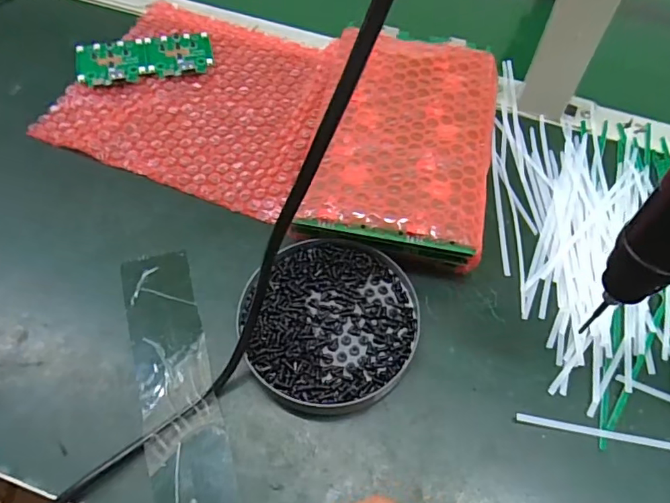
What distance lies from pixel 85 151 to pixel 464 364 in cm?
33.1

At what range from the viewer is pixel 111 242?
36.2 cm

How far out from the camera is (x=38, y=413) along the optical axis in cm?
30.0

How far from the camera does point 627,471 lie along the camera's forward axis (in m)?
0.282

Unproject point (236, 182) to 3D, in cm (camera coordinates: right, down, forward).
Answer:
(-7.6, -5.4, 39.0)

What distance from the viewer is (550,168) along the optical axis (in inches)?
15.84

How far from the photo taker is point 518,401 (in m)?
0.301

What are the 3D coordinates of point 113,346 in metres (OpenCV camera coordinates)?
(-0.140, 0.060, 0.323)

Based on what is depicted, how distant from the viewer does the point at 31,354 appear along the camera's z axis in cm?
32.0

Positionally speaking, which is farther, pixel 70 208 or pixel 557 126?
pixel 557 126

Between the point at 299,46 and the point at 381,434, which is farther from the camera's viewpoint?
the point at 299,46

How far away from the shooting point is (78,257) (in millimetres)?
356

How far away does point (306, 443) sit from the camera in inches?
11.41

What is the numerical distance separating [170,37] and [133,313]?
11.09 inches

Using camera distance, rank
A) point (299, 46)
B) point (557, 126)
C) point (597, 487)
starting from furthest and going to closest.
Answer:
point (299, 46) → point (557, 126) → point (597, 487)

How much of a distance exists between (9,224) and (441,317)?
314mm

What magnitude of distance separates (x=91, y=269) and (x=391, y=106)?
0.804ft

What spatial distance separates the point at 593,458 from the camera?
286mm

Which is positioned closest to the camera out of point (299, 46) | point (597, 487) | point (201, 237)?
point (597, 487)

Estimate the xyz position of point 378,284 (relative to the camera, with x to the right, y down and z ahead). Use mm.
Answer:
(30, 22, 334)

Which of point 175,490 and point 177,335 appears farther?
point 177,335

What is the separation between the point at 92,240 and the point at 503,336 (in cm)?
29.5

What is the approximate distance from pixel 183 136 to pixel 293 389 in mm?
238
